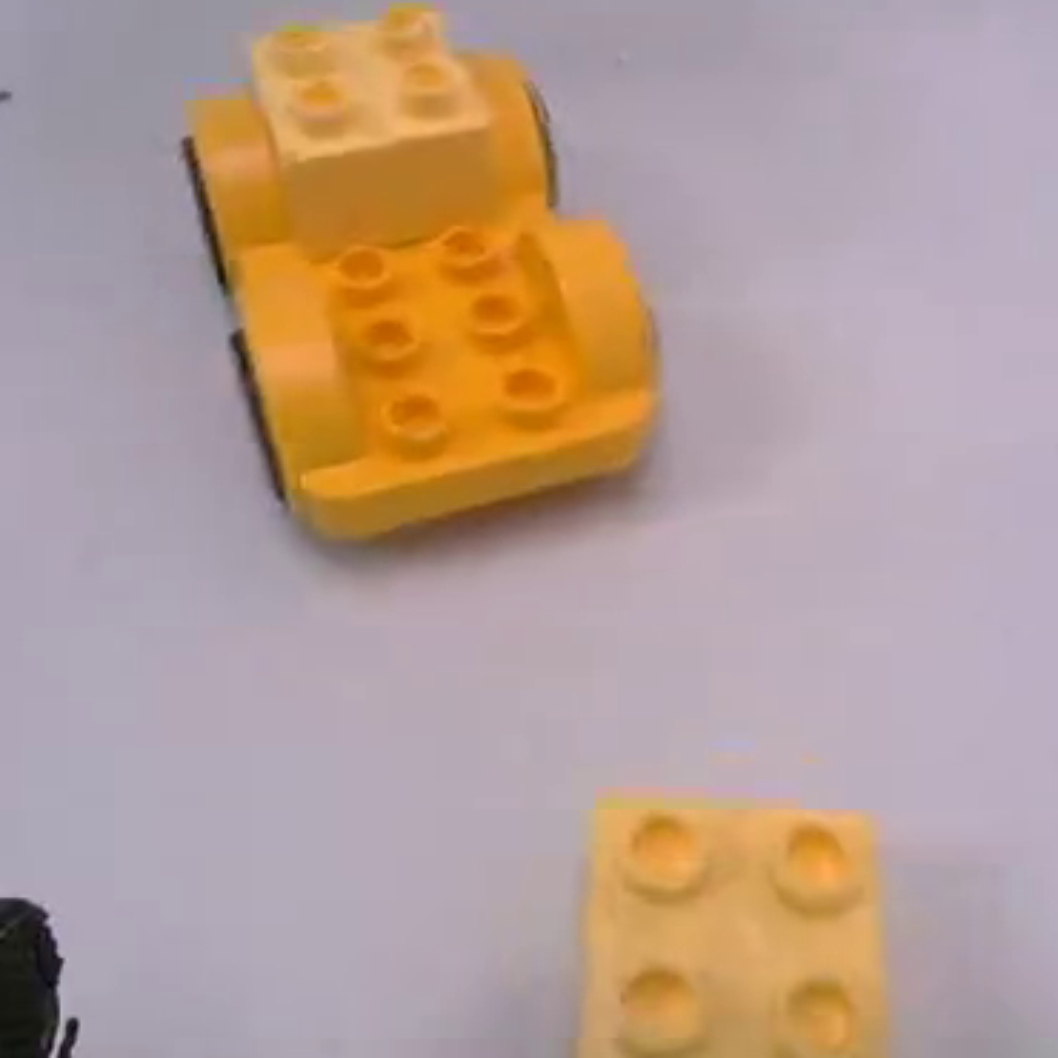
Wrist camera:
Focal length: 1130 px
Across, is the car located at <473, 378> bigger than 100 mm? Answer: nope
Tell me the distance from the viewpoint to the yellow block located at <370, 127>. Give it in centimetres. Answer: 17.0 cm
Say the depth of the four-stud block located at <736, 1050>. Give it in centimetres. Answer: 10.9 cm
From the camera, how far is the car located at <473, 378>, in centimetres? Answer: 16.5 cm
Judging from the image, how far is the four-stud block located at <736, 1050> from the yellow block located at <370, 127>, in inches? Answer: 5.4 in
